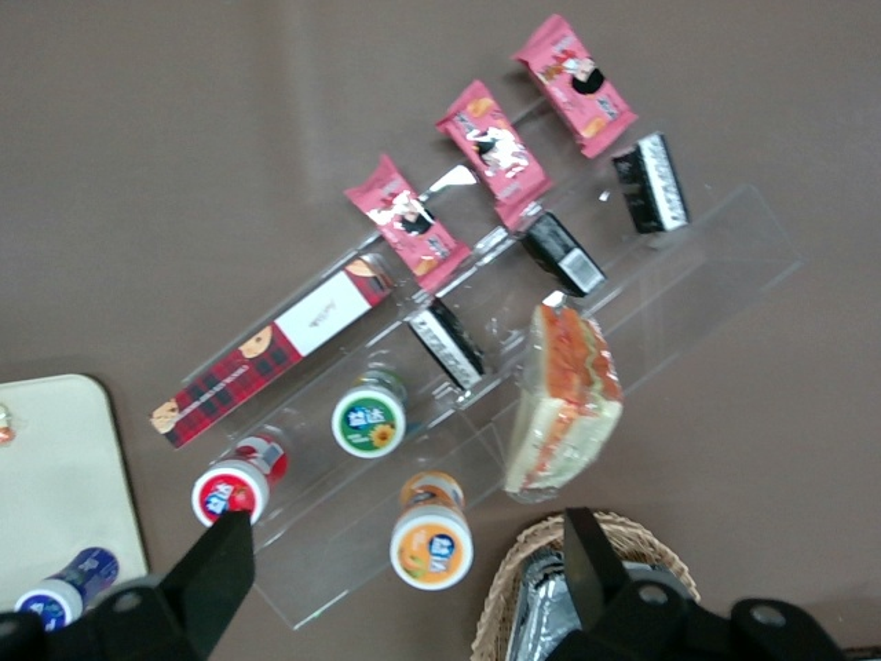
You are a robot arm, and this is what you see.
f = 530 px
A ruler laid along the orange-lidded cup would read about 9.1 centimeters.
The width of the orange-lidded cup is 5.2 centimeters.
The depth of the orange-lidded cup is 35.2 centimeters.
